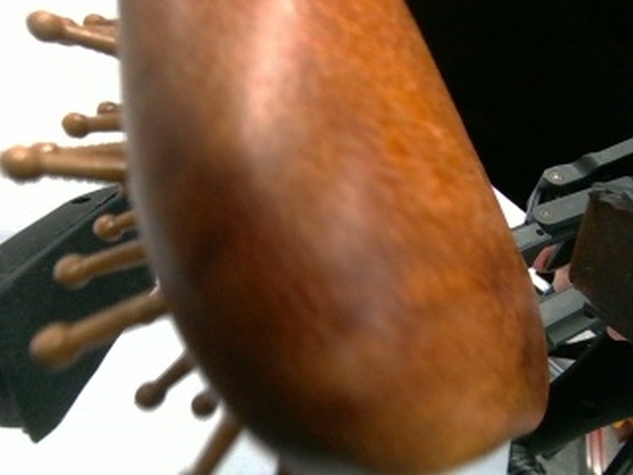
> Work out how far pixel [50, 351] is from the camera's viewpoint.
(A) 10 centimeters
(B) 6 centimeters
(B)
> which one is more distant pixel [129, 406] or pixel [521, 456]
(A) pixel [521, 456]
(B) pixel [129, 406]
(A)
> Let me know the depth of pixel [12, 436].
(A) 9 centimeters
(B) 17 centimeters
(B)
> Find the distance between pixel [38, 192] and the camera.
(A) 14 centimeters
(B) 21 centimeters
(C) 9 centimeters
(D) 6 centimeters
(B)
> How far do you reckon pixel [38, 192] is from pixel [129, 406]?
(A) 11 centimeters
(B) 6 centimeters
(A)
